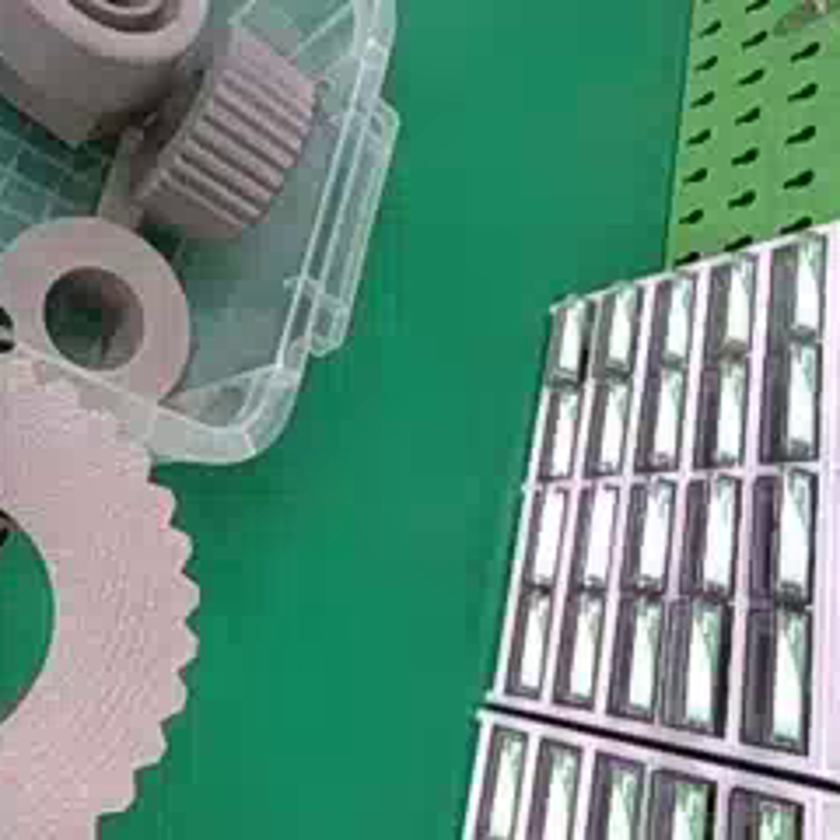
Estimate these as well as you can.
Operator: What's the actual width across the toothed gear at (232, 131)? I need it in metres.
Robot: about 0.10 meters
